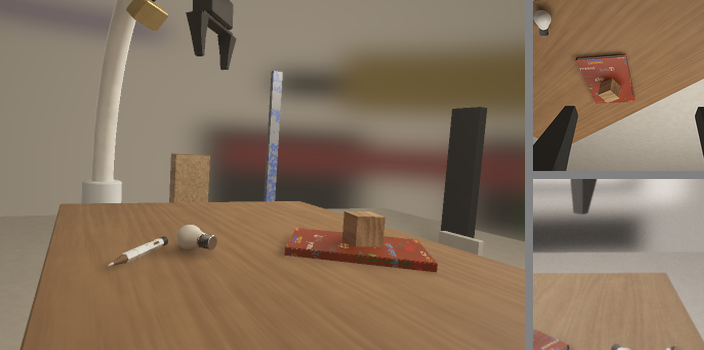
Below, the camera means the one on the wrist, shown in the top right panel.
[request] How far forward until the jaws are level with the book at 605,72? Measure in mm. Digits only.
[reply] 260
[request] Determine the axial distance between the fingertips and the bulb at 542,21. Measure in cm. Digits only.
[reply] 23.8
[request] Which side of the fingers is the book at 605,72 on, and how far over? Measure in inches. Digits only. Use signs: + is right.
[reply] -2.9
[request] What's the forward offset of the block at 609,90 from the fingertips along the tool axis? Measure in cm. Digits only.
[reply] 22.3
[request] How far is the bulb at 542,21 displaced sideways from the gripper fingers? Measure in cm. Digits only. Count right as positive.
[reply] -17.1
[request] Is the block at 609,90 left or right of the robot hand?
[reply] left
